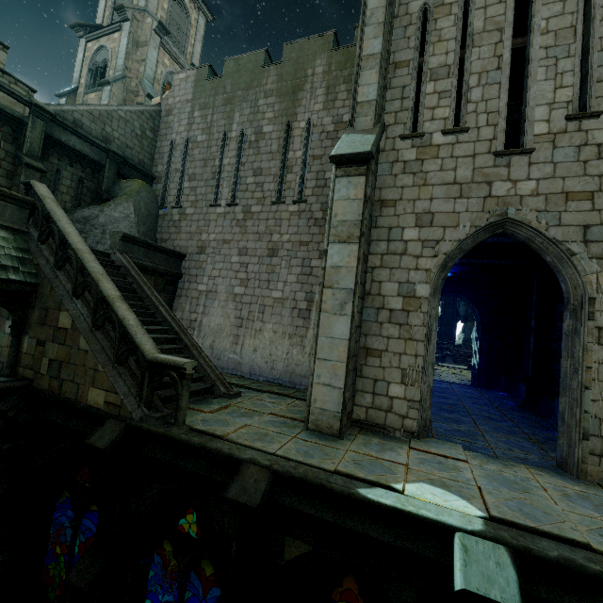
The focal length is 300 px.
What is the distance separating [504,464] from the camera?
593cm

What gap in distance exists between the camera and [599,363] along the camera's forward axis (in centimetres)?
568

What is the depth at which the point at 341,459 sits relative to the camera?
17.3 ft

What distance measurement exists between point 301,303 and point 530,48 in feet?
29.2

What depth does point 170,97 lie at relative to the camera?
15641 millimetres

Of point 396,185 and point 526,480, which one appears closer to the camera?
point 526,480

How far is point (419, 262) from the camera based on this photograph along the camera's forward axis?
7047 mm

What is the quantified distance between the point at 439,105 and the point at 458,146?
1.18 m

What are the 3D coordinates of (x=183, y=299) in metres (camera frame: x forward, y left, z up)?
(13.19, 5.17, 0.10)

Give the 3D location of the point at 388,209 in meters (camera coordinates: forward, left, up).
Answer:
(7.45, -2.15, 2.27)

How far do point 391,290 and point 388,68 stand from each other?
219 inches

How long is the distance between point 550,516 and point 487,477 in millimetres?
1133

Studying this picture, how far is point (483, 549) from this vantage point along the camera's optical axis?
3594 millimetres

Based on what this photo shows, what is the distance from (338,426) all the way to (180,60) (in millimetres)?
26237

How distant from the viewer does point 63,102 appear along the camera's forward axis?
1931 cm

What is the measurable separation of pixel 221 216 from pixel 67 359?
854cm

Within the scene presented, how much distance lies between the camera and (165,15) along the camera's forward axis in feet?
67.7

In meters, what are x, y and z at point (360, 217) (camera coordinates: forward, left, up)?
(6.60, -1.29, 1.85)

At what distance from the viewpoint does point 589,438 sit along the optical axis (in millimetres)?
5613

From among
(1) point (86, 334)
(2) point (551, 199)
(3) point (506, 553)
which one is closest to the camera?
(3) point (506, 553)

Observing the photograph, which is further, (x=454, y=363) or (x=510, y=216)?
(x=454, y=363)

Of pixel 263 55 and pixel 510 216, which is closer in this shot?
pixel 510 216

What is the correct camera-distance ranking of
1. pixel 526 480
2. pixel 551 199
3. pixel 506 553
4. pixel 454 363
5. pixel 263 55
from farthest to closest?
pixel 454 363 → pixel 263 55 → pixel 551 199 → pixel 526 480 → pixel 506 553
